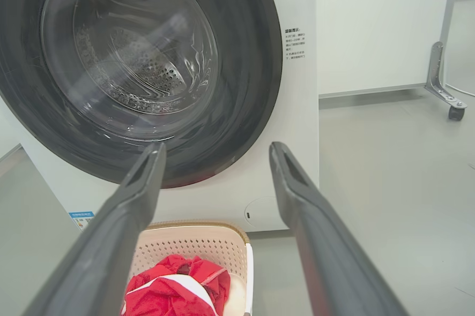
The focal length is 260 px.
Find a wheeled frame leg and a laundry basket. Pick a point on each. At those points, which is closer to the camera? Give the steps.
Wheeled frame leg: pixel (432, 86), depth ~ 102.0 cm
Laundry basket: pixel (213, 241), depth ~ 54.4 cm
Depths: 54.4 < 102.0
Answer: laundry basket
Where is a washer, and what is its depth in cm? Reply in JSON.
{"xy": [134, 32], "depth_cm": 46.0}
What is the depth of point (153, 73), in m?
0.499
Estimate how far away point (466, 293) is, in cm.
47.8
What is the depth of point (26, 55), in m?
0.446
